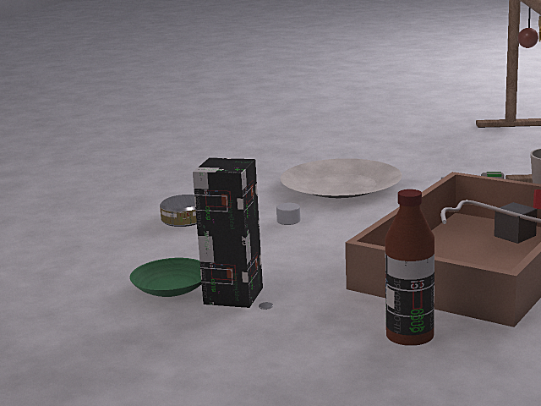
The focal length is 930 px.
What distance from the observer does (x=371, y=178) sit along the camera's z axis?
6.136 feet

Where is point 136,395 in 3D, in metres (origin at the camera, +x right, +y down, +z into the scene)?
(-0.162, 0.232, 1.128)

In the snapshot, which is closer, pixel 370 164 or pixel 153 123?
pixel 370 164

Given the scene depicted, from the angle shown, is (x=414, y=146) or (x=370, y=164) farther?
(x=414, y=146)

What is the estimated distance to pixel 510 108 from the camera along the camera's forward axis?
219.0 centimetres

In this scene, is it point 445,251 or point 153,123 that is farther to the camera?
point 153,123

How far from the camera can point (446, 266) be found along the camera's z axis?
1273 millimetres

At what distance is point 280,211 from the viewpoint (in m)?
1.650

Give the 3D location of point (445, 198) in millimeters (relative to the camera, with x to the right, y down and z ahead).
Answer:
(303, -8, 1612)

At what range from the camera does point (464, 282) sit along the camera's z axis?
1.265 metres

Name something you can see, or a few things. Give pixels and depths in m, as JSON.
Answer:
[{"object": "plate", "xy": [341, 178], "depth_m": 1.882}, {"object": "cube", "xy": [515, 224], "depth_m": 1.503}, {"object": "bowl", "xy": [167, 277], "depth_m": 1.450}]

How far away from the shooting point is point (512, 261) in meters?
1.441

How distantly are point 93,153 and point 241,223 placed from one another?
3.114 feet

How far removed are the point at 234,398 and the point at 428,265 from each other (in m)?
0.296

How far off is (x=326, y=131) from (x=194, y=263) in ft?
2.865

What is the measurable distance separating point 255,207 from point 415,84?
1464 millimetres

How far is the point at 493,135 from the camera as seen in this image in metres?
2.137

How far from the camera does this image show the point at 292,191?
1829mm
